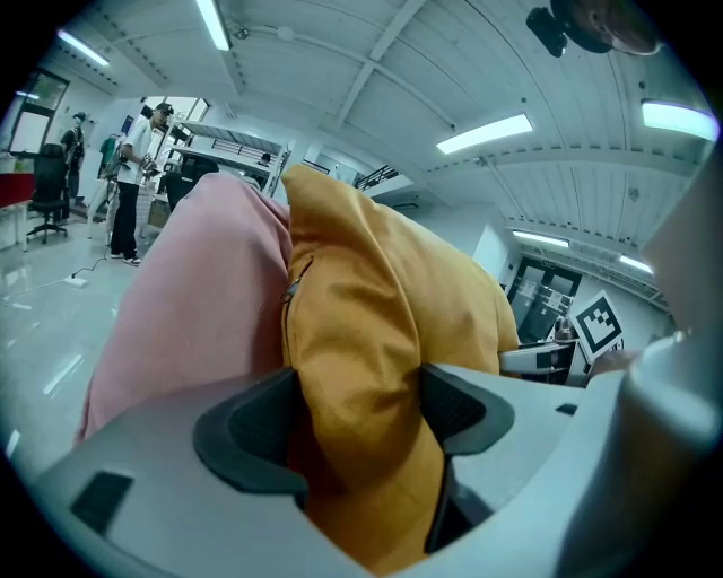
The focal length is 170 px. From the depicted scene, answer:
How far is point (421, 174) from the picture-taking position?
3.099 meters

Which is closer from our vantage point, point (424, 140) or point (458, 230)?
point (424, 140)

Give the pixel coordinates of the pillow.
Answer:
(383, 305)

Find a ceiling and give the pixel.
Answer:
[485, 132]

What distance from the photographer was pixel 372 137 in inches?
100.12

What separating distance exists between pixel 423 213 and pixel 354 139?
2826mm

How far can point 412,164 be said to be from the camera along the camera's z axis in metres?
2.974

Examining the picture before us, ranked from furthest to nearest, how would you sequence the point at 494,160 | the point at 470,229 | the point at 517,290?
the point at 517,290, the point at 470,229, the point at 494,160

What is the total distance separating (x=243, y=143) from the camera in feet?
6.433

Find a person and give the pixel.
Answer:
[131,182]

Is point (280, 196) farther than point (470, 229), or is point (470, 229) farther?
point (470, 229)

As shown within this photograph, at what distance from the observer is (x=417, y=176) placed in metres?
3.116

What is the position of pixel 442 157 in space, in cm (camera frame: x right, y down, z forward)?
(143.1, -223.8, 236.8)

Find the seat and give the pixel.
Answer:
(193,305)

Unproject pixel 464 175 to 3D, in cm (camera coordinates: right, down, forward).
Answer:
(192.4, -203.3, 250.4)

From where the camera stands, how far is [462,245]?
335.2 cm

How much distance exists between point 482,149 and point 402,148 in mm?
1424

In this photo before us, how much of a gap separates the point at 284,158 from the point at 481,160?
2959mm

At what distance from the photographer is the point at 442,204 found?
396.8cm

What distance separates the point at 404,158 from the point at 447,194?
1348 mm

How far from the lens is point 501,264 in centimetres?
350.7
